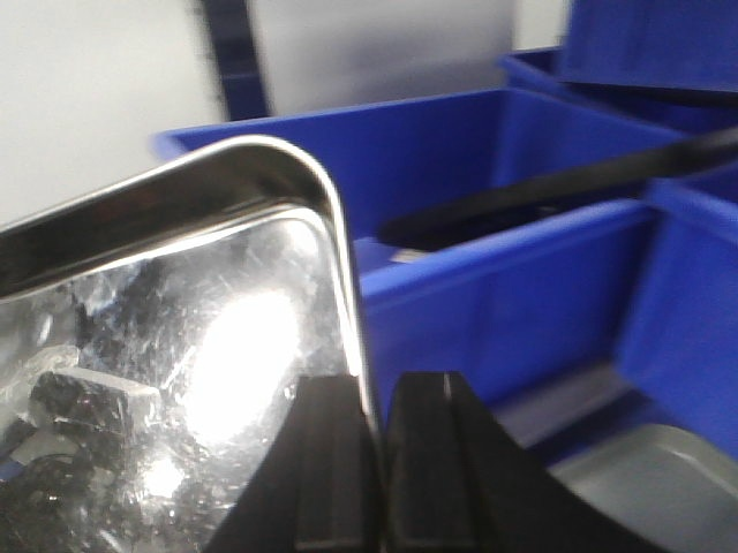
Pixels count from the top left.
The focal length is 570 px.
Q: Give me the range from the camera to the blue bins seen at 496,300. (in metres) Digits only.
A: 0.417
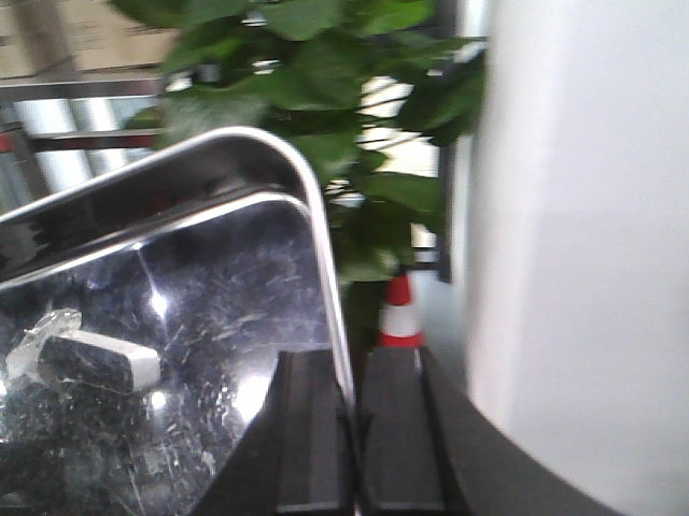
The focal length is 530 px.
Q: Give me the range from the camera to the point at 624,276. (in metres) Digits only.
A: 0.688
